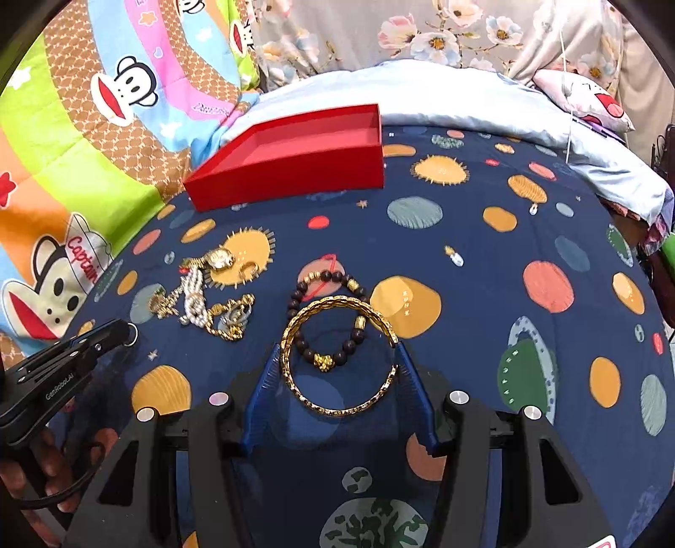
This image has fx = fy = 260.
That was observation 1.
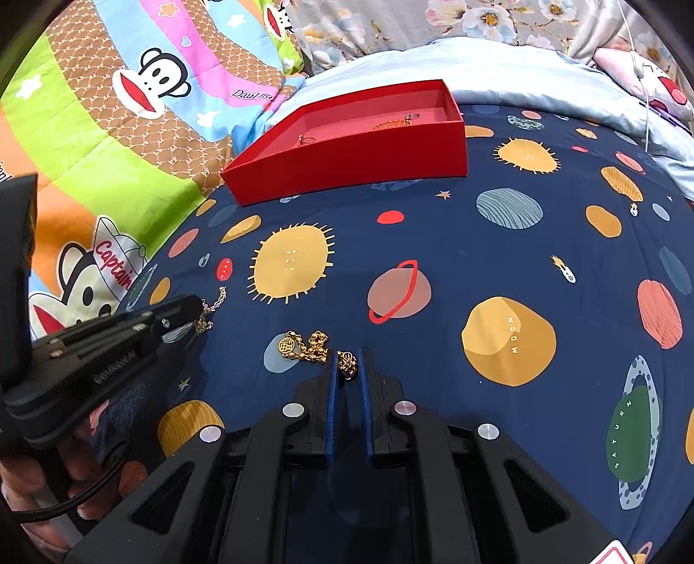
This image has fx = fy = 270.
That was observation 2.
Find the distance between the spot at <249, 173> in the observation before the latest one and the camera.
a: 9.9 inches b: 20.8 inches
a
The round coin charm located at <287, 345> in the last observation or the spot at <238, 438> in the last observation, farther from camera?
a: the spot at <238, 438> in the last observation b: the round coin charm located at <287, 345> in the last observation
b
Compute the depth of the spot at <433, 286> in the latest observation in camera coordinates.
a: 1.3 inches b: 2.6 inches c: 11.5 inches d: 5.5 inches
d
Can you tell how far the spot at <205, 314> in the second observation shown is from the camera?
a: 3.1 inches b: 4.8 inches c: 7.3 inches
c
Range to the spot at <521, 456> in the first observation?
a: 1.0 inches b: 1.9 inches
b
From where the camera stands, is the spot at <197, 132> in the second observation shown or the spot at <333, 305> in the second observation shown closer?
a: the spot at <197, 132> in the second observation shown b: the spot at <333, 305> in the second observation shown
b
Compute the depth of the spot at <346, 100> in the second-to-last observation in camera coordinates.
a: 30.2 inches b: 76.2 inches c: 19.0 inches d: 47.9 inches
c
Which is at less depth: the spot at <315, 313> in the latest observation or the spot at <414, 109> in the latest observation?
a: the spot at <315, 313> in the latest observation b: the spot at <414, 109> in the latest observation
a
